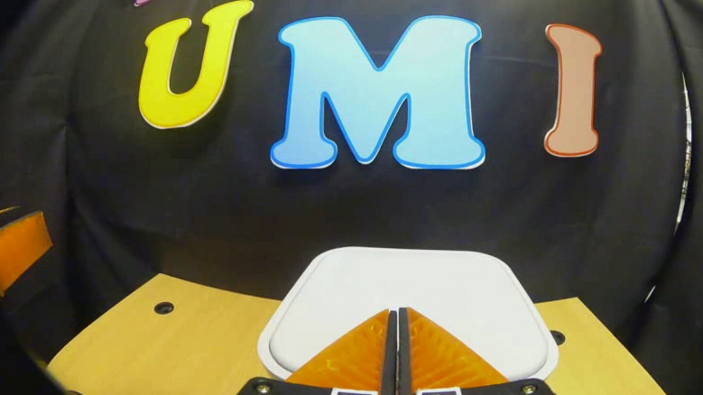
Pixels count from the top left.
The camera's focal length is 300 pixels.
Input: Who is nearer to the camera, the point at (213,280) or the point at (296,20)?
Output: the point at (296,20)
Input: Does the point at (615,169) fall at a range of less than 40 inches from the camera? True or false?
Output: true
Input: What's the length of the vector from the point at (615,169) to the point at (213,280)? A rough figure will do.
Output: approx. 35 inches
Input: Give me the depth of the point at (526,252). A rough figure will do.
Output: approx. 20 inches
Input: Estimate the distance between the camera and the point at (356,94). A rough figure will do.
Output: approx. 16 inches
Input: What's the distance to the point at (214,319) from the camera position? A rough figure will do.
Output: approx. 20 inches
